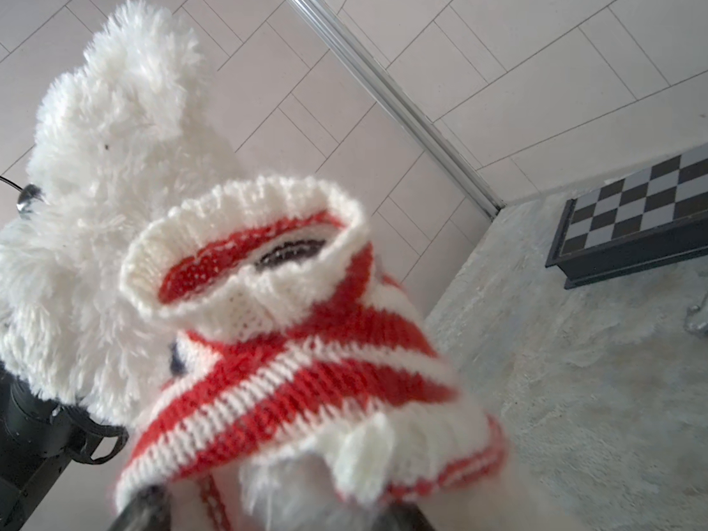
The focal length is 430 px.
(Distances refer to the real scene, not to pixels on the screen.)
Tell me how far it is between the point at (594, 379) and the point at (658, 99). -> Just about 36.6 centimetres.
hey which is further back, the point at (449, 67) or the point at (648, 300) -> The point at (449, 67) lies farther out.
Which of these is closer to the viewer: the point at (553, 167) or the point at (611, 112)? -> The point at (611, 112).
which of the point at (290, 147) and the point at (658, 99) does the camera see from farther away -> That's the point at (290, 147).
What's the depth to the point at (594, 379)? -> About 47.4 centimetres.
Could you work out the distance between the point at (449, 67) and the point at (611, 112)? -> They're about 23.5 centimetres apart.
